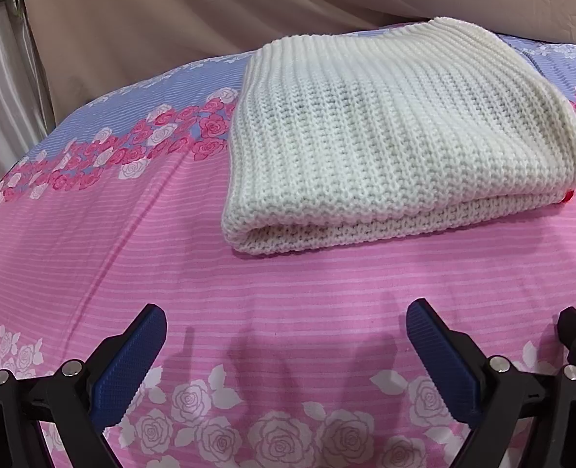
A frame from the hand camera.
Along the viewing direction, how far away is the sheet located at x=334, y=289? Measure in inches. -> 5.3 inches
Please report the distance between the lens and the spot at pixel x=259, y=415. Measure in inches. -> 4.1 inches
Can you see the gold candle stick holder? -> no
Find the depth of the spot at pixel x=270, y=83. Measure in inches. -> 6.4 inches
